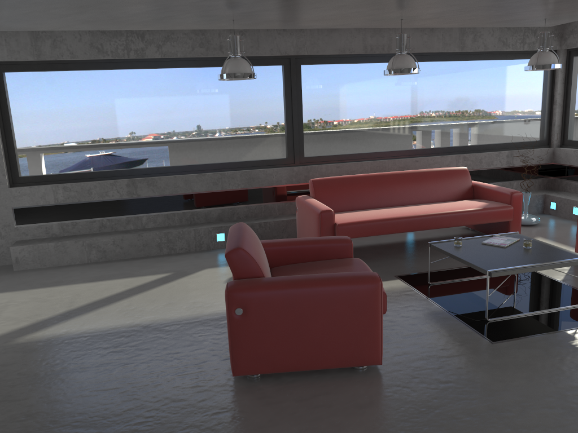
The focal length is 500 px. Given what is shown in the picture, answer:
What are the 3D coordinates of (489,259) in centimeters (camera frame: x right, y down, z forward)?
(173, 37, 431)

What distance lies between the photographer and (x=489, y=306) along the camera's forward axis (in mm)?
4388

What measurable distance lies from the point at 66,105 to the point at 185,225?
2.10 metres

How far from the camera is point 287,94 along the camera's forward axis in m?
6.84

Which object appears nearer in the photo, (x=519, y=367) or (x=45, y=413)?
(x=45, y=413)

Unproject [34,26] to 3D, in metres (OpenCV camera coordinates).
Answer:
(-2.43, -1.81, 4.78)

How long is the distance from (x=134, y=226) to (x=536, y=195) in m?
5.94

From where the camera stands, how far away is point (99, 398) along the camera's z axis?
3231mm

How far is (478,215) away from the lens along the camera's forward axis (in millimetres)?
5876

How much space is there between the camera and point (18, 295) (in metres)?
5.18

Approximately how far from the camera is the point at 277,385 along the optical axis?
3.28 meters

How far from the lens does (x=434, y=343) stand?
12.3 ft

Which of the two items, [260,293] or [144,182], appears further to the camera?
[144,182]

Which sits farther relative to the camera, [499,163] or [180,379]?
[499,163]

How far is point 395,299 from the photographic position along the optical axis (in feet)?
15.2

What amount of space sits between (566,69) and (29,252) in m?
8.06

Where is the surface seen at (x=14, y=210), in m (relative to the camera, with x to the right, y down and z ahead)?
(-3.39, -0.07, 6.19)

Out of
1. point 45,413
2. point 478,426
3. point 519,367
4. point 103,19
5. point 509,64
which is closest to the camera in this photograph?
point 478,426

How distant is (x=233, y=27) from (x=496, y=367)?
415 centimetres

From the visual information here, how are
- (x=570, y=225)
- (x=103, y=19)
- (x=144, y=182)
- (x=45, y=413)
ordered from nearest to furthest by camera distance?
(x=45, y=413), (x=103, y=19), (x=144, y=182), (x=570, y=225)

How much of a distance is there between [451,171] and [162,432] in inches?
204

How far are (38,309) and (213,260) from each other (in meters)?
2.01

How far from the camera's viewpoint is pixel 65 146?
20.8 feet
